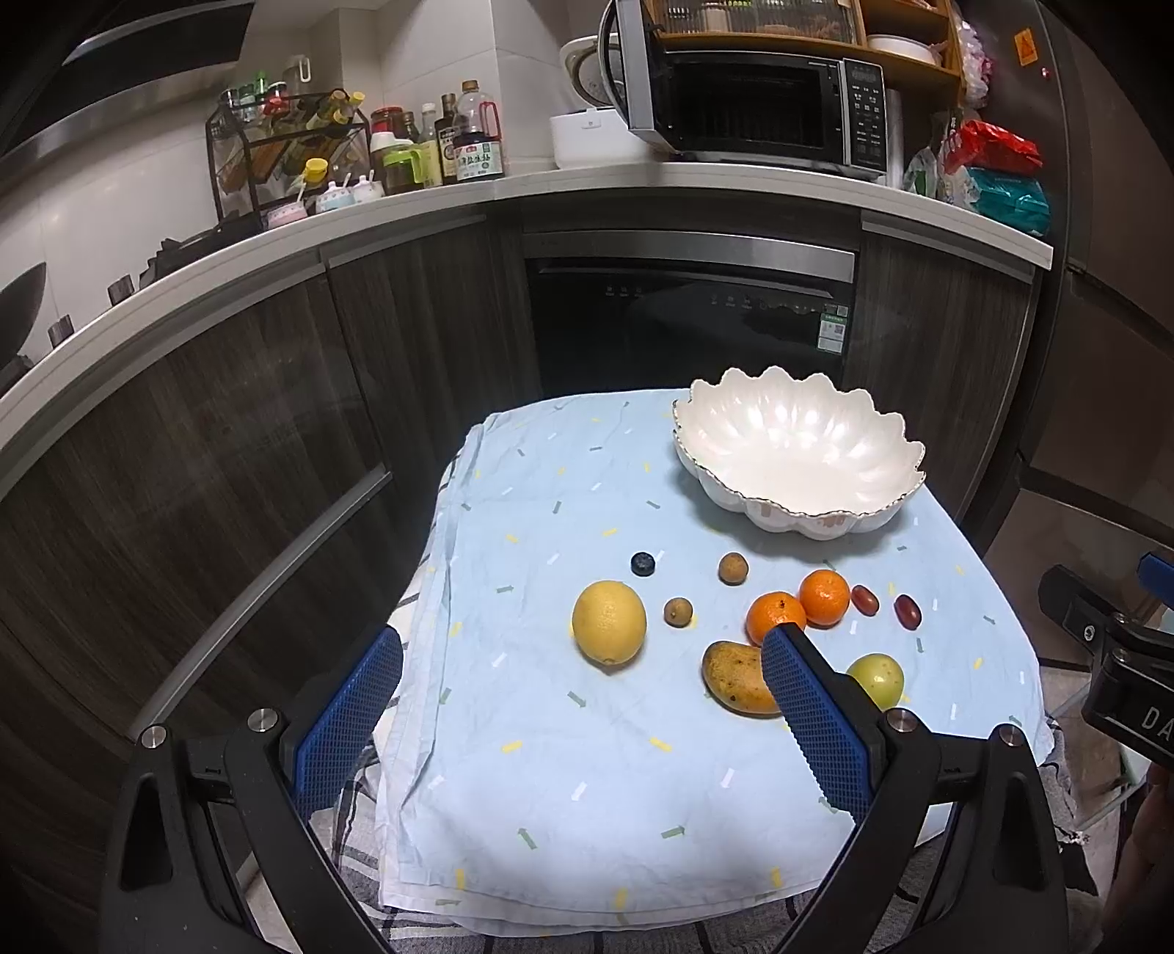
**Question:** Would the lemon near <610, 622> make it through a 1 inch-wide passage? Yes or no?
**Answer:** No.

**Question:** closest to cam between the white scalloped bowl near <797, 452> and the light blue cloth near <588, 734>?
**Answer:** The light blue cloth.

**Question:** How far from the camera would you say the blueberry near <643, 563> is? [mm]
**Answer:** 384 millimetres.

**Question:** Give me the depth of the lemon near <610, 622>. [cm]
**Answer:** 29.7 centimetres.

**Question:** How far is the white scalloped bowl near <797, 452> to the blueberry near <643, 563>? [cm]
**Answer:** 26.1 centimetres.

